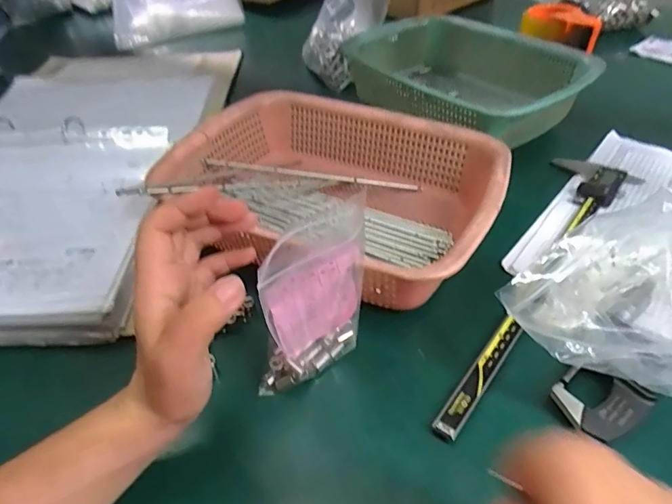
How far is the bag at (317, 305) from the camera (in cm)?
31.0
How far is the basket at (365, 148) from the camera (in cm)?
45.2
